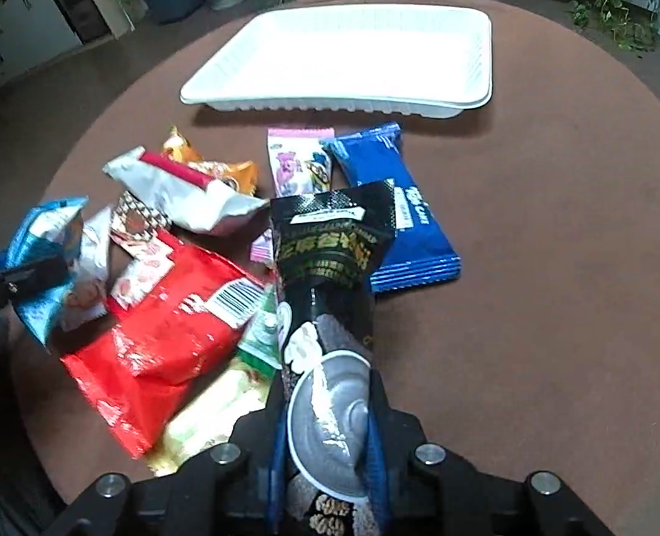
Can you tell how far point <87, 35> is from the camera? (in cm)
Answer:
235.4
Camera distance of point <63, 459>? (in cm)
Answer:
18.9
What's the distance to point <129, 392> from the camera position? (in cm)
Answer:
17.3
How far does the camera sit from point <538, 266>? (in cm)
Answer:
19.8
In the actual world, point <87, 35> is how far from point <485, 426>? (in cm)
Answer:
370.7
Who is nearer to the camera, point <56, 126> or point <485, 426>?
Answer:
point <485, 426>
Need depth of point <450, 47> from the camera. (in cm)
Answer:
33.4
